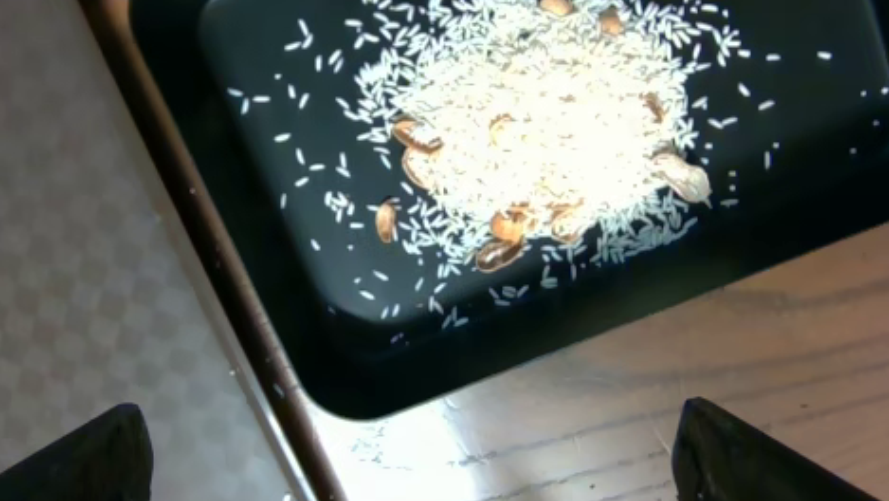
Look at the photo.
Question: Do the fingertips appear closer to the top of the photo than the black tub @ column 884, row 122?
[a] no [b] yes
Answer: a

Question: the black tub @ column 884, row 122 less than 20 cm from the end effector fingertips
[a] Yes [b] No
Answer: b

